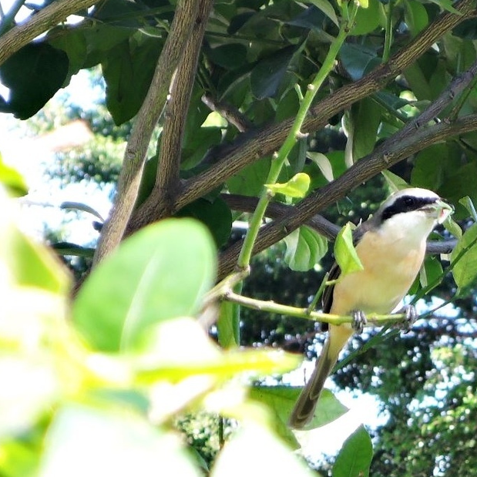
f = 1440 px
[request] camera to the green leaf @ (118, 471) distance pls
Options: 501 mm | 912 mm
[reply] 501 mm
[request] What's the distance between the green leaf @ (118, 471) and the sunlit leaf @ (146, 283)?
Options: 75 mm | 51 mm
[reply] 75 mm
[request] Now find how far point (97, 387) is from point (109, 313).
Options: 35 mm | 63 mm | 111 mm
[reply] 35 mm
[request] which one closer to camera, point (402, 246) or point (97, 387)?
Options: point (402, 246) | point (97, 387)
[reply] point (97, 387)
